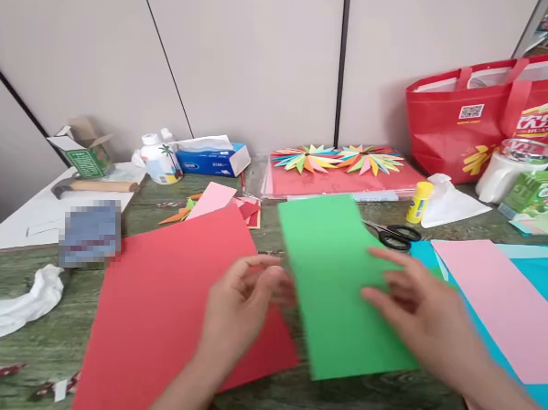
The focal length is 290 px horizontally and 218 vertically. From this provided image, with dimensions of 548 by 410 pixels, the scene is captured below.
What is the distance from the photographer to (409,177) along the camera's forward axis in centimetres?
56.9

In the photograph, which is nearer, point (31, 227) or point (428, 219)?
point (428, 219)

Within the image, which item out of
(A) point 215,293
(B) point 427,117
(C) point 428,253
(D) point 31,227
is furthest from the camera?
(D) point 31,227

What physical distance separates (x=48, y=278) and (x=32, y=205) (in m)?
0.274

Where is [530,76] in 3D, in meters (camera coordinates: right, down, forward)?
(0.538, -0.357, 0.531)

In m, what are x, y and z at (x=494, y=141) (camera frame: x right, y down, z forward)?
(0.414, -0.156, 0.503)

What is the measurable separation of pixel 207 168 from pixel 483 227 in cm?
54.4

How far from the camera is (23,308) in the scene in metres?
0.397

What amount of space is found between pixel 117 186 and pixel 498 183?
27.93 inches

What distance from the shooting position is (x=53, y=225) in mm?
538

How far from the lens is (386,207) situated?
0.528m

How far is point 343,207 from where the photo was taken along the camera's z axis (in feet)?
1.060

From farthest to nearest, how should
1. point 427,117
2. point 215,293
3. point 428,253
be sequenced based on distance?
point 427,117, point 428,253, point 215,293

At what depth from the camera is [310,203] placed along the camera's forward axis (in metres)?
0.334

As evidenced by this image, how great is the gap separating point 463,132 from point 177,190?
59.6cm

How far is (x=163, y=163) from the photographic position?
591 millimetres

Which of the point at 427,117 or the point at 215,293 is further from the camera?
the point at 427,117

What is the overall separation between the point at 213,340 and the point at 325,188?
1.268 feet

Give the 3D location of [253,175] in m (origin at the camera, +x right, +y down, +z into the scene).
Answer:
(-0.045, -0.087, 0.636)

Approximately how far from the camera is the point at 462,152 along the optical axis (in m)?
0.518

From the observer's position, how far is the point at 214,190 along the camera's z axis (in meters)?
0.520

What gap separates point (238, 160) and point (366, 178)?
27.8 centimetres
